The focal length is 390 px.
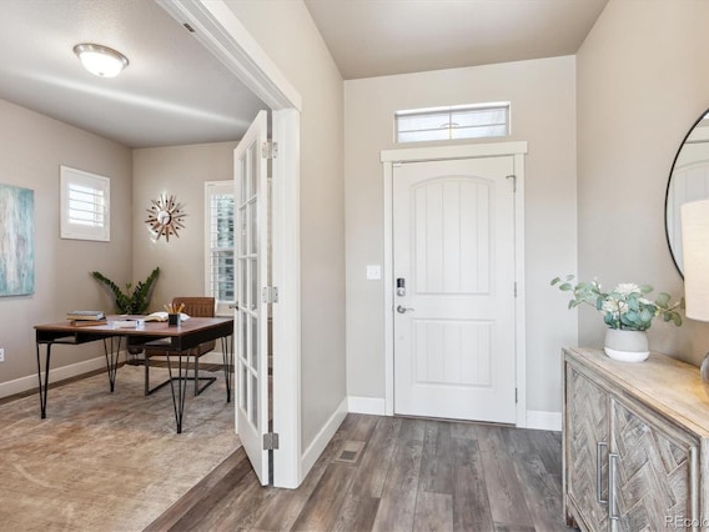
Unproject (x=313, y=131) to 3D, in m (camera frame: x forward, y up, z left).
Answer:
(2.48, 0.85, 0.26)

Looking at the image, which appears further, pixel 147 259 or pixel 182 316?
pixel 147 259

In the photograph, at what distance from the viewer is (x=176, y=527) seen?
1770 millimetres

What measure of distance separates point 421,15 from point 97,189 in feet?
13.1

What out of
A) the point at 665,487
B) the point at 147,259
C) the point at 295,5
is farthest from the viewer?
the point at 147,259

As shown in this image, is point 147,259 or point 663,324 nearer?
point 663,324

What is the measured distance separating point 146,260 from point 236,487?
366cm

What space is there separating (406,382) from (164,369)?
297cm

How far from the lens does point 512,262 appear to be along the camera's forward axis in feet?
9.71

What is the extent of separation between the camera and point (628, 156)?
2140 mm

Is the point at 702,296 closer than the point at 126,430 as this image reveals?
Yes

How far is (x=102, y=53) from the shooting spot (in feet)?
8.65

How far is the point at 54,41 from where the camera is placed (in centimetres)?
256

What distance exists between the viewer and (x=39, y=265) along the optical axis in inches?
149

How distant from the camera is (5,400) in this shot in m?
3.39

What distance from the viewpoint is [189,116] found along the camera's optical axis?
390cm

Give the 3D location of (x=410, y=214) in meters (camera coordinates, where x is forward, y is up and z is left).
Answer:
(3.11, 0.41, -0.44)

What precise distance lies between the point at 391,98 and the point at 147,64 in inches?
73.2

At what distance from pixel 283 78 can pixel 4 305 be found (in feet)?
11.2

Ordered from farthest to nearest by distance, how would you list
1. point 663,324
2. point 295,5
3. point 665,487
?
point 295,5
point 663,324
point 665,487

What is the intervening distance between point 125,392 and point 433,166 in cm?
345

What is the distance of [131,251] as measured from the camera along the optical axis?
493cm

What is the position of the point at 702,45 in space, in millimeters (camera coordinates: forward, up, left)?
(1539, 847, -1336)
